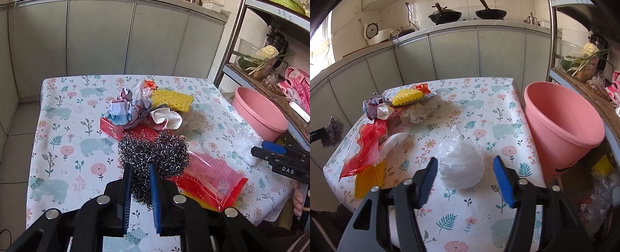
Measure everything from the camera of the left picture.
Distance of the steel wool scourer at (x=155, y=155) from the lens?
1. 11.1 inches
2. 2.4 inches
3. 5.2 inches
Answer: 3.
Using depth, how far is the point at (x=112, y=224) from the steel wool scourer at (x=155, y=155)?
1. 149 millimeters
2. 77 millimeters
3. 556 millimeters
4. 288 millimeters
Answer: 2.
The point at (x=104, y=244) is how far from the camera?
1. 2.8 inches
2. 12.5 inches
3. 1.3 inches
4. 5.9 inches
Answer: 4.
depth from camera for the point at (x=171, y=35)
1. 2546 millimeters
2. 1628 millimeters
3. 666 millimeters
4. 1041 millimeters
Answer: 4.
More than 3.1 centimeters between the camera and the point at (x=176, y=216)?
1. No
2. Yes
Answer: 2.
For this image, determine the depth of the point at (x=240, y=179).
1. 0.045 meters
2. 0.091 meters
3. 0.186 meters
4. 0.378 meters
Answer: 3.
